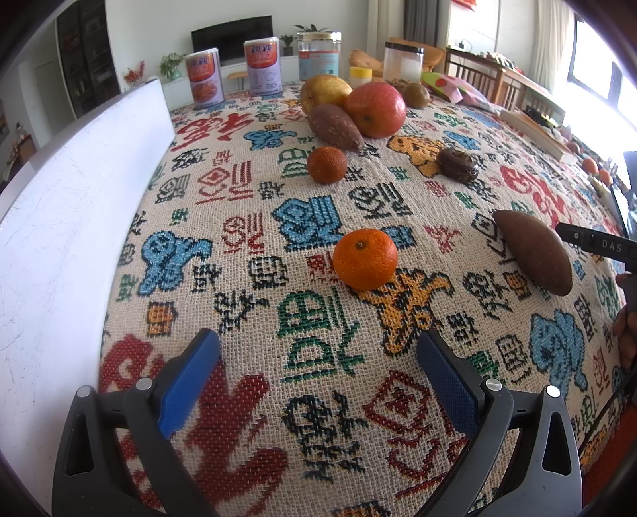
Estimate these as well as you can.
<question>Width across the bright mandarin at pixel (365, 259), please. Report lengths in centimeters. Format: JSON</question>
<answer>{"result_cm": 3}</answer>
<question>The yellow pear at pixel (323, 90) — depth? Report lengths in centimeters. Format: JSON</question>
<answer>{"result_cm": 23}</answer>
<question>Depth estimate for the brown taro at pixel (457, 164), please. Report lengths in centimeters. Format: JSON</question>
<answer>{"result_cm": 19}</answer>
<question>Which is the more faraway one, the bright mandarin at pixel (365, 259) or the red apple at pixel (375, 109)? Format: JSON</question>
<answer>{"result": "red apple"}</answer>
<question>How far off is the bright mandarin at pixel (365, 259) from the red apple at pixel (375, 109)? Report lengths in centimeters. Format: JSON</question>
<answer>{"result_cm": 18}</answer>
